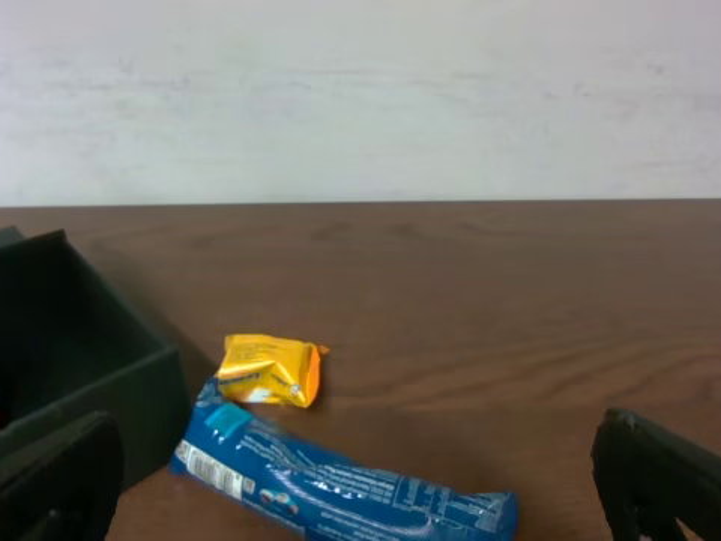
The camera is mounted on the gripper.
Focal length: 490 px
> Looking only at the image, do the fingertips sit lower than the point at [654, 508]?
No.
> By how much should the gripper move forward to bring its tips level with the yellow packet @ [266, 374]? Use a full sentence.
The along-axis distance from the fingertips to the yellow packet @ [266, 374] works out to 180 millimeters.
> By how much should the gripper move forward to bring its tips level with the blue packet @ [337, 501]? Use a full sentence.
The along-axis distance from the fingertips to the blue packet @ [337, 501] works out to 86 millimeters.
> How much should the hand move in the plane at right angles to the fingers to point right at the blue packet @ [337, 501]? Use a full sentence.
Depth aside, aligning with the blue packet @ [337, 501] needs a move of 8 millimeters left and 118 millimeters down.
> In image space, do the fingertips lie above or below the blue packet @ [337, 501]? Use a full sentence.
In the picture, the fingertips are above the blue packet @ [337, 501].
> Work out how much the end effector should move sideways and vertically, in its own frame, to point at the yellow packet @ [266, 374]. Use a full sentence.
The alignment correction needed for the yellow packet @ [266, 374] in the gripper frame is 57 millimeters left and 118 millimeters down.
